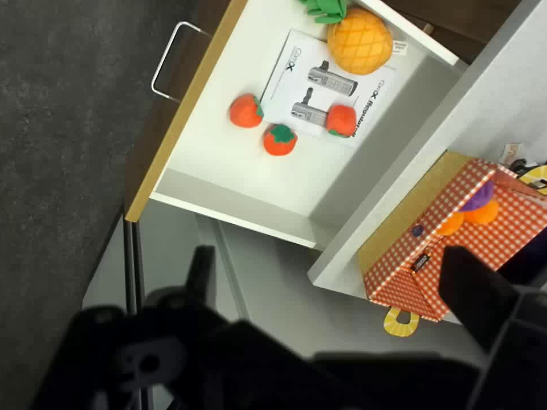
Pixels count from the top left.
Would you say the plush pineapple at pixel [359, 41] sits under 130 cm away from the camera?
yep

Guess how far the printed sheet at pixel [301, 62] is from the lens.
I'd say 65.3 cm.

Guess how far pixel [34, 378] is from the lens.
Pixel [34, 378] sits about 193.2 cm away.

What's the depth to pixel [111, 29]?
121.7 cm from the camera.

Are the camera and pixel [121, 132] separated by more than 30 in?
yep

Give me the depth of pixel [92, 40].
About 121.8 cm.

